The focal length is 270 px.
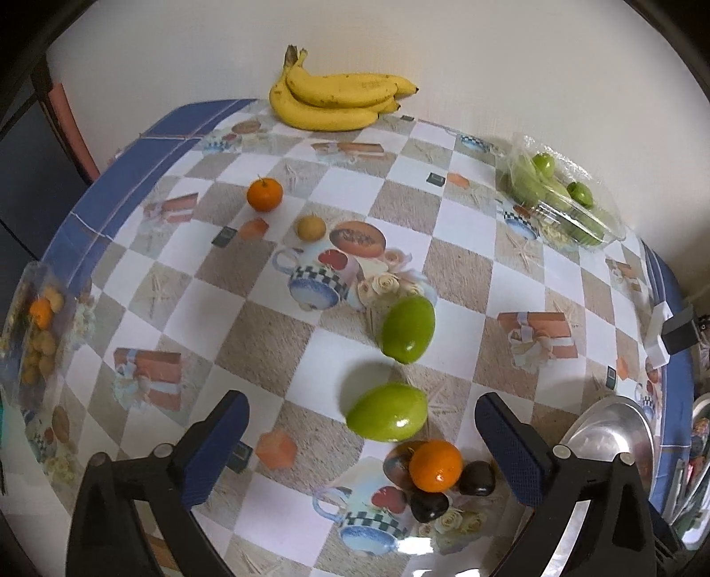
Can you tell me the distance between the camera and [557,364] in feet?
0.680

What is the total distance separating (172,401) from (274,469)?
0.336ft

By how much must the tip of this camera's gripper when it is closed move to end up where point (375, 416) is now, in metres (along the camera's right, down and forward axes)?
(0.010, 0.029, 0.030)

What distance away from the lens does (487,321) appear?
0.726 feet

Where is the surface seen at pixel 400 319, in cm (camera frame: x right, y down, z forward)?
(2.8, 0.5, 18.6)

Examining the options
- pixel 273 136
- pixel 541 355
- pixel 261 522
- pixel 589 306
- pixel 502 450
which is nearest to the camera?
pixel 502 450

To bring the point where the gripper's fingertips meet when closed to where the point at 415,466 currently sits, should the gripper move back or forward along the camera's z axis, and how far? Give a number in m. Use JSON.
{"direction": "forward", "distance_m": 0.023}

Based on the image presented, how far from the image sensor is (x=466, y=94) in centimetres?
29.1

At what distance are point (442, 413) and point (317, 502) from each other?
11.4 centimetres

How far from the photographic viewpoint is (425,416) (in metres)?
0.166

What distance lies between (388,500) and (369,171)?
0.325 m

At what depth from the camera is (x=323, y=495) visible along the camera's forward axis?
0.529ft

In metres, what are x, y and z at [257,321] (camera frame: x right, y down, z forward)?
(-0.084, 0.007, 0.212)

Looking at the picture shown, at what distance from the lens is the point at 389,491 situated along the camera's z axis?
16.5cm

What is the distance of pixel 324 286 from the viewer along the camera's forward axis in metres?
0.228

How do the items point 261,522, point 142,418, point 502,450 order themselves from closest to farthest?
point 502,450 < point 261,522 < point 142,418

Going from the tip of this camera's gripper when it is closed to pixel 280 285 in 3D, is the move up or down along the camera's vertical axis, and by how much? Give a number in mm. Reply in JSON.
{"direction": "up", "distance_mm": 58}

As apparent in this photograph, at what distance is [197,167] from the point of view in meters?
0.290

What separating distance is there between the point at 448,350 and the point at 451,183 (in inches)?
8.03

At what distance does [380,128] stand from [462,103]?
142mm

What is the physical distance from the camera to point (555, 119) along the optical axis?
253 millimetres

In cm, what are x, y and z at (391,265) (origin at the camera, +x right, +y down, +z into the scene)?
(2.8, -4.2, 23.9)

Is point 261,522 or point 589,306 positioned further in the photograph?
point 589,306

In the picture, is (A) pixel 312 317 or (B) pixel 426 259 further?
(B) pixel 426 259

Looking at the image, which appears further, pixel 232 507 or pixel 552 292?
pixel 552 292

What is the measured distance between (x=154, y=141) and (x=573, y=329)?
72.7 cm

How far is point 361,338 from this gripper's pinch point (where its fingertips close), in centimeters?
8.2
